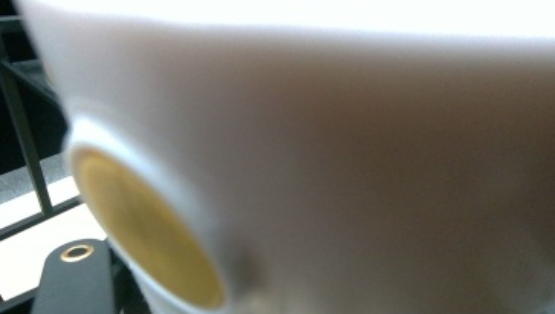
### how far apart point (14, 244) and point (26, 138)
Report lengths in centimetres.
13.6 cm

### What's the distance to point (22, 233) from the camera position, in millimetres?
371 mm

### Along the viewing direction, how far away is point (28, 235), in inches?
14.9 in

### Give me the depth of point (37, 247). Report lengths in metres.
0.392 m

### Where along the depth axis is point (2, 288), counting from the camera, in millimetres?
373 mm

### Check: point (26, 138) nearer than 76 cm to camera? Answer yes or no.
yes

